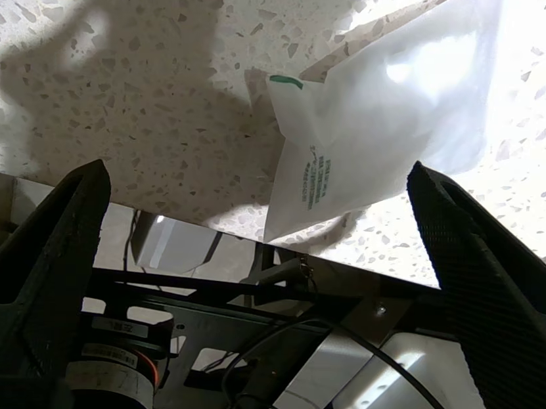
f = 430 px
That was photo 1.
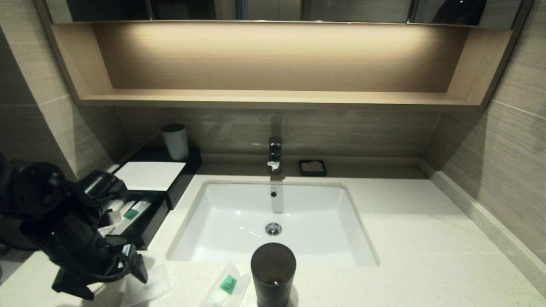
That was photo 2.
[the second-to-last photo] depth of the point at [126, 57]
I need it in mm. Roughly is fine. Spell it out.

One hundred twenty-seven millimetres.

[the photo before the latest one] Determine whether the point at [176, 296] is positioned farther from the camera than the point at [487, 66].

Yes.

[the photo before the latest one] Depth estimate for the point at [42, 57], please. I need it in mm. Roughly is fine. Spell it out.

One hundred twenty-three millimetres.

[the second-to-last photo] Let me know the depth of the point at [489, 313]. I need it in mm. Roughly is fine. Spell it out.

Ninety-six millimetres.

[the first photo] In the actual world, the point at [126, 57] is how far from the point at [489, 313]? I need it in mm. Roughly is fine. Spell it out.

One hundred eighteen millimetres.

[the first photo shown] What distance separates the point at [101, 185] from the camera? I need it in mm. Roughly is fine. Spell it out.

One hundred sixteen millimetres.

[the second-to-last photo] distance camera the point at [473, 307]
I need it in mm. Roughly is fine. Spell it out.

One hundred two millimetres.

